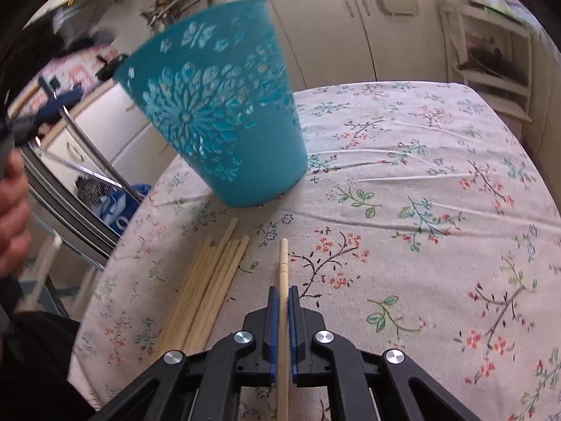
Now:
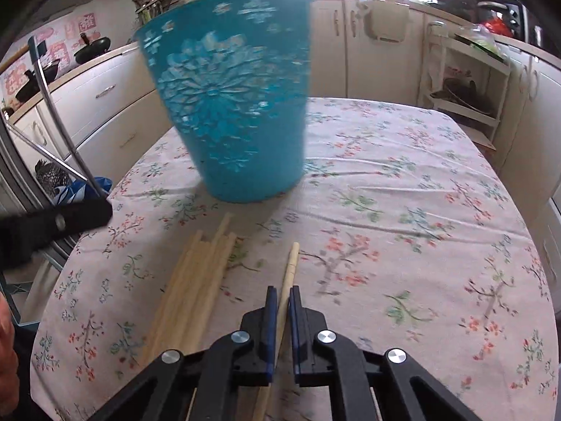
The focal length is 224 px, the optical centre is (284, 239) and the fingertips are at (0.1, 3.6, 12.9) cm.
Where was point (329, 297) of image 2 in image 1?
[312, 300]
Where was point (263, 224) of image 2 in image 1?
[262, 227]
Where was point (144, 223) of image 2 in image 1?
[166, 231]
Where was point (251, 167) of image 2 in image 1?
[244, 175]
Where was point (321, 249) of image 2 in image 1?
[311, 250]
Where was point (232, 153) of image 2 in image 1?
[222, 165]
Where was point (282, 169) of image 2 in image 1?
[275, 172]
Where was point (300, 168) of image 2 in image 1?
[301, 166]
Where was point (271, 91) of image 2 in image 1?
[238, 104]
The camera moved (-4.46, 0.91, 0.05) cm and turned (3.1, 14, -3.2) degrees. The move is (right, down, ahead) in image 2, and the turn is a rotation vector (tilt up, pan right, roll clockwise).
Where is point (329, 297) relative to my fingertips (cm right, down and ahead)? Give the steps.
In image 1: (312, 300)
Lens distortion: small
Without the rotation = (312, 300) rotated by (-3.1, -14, 3.2) degrees = (253, 313)
Shift in x = 253 - 329 = -76 px
Pixels from centre = 253 - 284 = -31 px
Depth = (focal length * move right - pixels from centre * move ahead) / shift = (224 * (-4.46) - (-31) * 0.05) / (-76) = (-999.04 - (-1.55)) / (-76) = -997.49 / (-76) = 13.1 cm
Right of the camera = (x - centre x) * depth / focal length = (329 - 284) * 13.1 / 224 = 2.6 cm
Down from the camera = (y - centre y) * depth / focal length = (297 - 239) * 13.1 / 224 = 3.4 cm
Offset = (right, down, depth) - fingertips = (2.6, 3.4, 13.1) - (0.1, 3.6, 12.9) = (2.5, -0.2, 0.2) cm
Would closing now pinch that exact spot? maybe
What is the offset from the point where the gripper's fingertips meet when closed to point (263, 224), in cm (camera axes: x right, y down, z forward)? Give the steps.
In image 1: (262, 227)
Lens distortion: small
Without the rotation = (262, 227) rotated by (-3.1, -14, 3.2) degrees = (205, 236)
Shift in x = 205 - 263 = -58 px
Pixels from centre = 205 - 284 = -79 px
Depth = (focal length * move right - pixels from centre * move ahead) / shift = (224 * (-4.46) - (-79) * 0.05) / (-58) = (-999.04 - (-3.95)) / (-58) = -995.09 / (-58) = 17.2 cm
Right of the camera = (x - centre x) * depth / focal length = (263 - 284) * 17.2 / 224 = -1.6 cm
Down from the camera = (y - centre y) * depth / focal length = (224 - 239) * 17.2 / 224 = -1.2 cm
Offset = (right, down, depth) - fingertips = (-1.6, -1.2, 17.2) - (0.1, 3.6, 12.9) = (-1.7, -4.8, 4.3) cm
Would closing now pinch that exact spot? no
